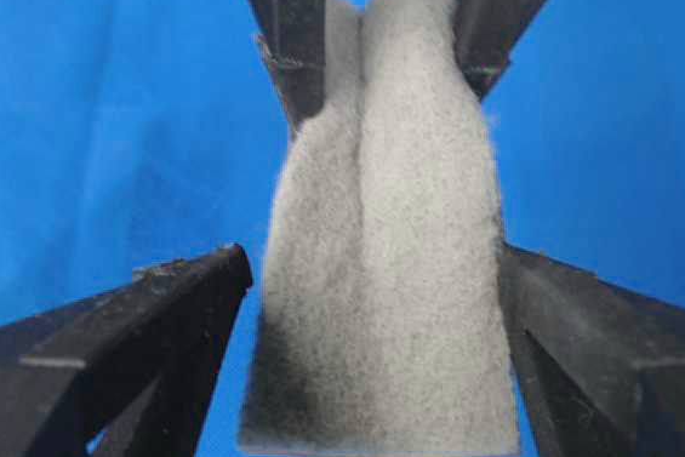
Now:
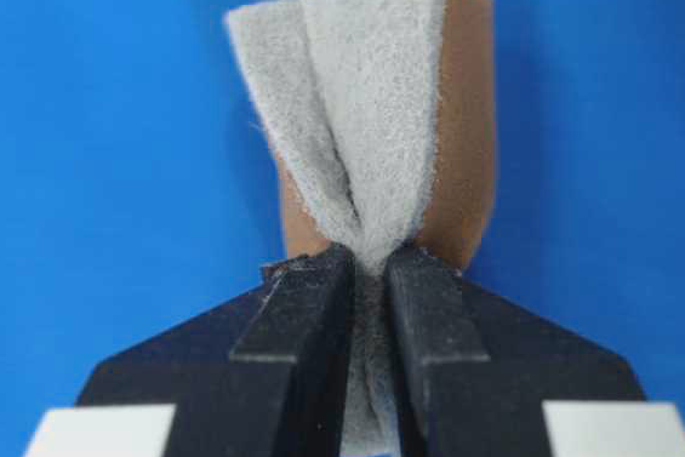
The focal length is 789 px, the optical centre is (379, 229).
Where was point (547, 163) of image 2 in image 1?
out of view
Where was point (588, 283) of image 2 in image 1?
out of view
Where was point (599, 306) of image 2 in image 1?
out of view
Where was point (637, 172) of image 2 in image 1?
out of view
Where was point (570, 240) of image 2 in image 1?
out of view
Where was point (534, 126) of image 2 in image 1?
out of view
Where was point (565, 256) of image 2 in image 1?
out of view
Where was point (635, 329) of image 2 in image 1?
out of view
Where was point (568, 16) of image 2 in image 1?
out of view
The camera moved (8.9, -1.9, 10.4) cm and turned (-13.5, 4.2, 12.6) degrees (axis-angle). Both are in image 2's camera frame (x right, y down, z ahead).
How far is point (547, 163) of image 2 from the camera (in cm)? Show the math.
Match in image 1: out of view, so can't triangulate
Depth ~ 20.6 cm
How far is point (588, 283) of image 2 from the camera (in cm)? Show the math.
Match in image 1: out of view, so can't triangulate
Depth ~ 19.9 cm
